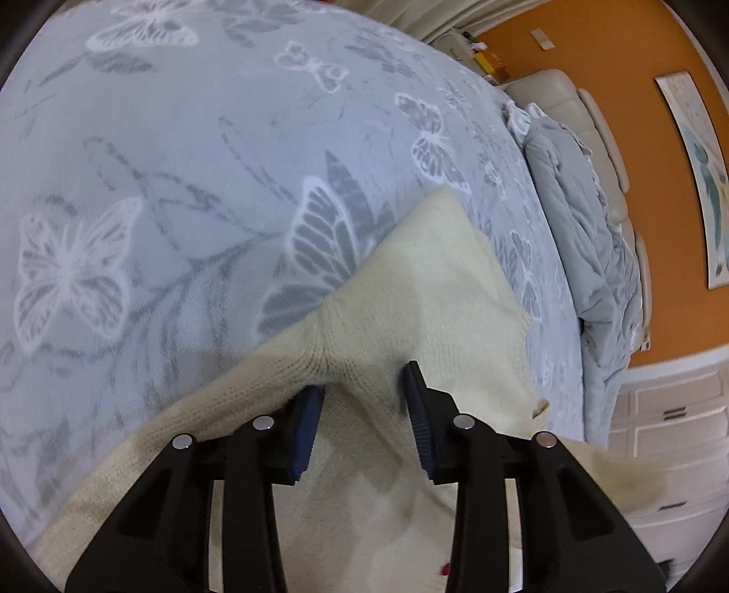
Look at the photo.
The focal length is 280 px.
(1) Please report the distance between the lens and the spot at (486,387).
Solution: 194 millimetres.
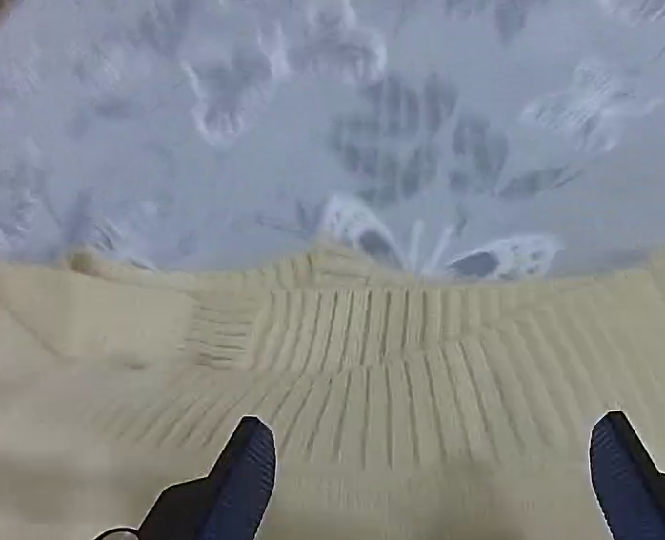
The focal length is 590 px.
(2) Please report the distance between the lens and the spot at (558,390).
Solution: 181 millimetres.
